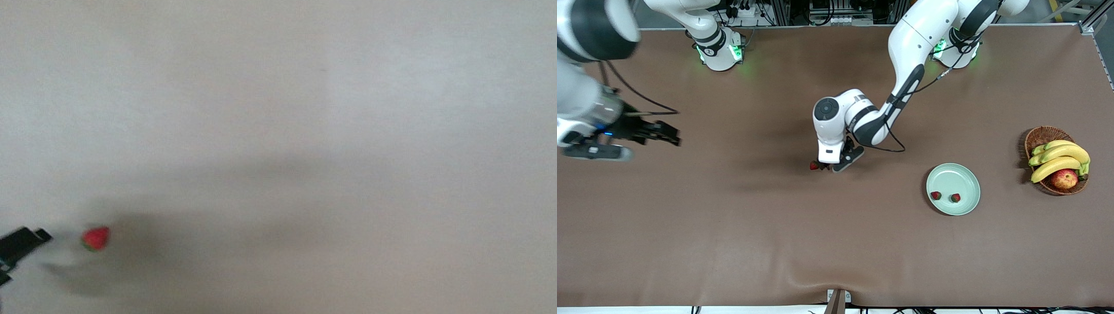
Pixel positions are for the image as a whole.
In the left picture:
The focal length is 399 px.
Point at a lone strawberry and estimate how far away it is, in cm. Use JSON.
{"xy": [95, 236], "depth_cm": 57.4}
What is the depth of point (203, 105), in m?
0.542
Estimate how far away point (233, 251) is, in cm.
57.4
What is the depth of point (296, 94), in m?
0.530
